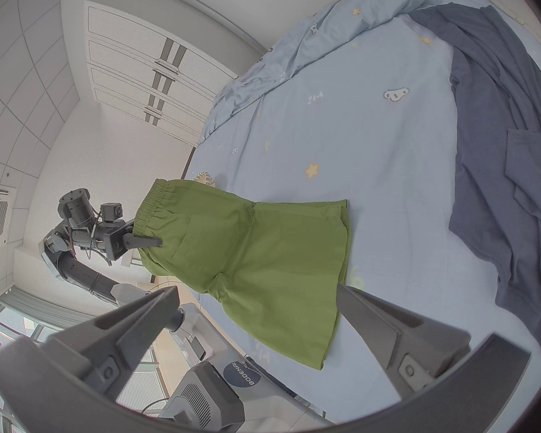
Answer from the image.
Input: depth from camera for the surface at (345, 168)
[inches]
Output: Roughly 11.8 inches from the viewpoint.
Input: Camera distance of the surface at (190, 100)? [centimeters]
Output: Looks like 140.8 centimeters.
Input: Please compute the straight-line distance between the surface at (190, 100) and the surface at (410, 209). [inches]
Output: It comes to 77.7 inches.
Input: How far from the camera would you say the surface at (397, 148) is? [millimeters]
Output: Looks like 232 millimeters.
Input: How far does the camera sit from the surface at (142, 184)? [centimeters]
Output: Around 263.5 centimeters.
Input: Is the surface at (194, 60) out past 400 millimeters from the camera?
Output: Yes
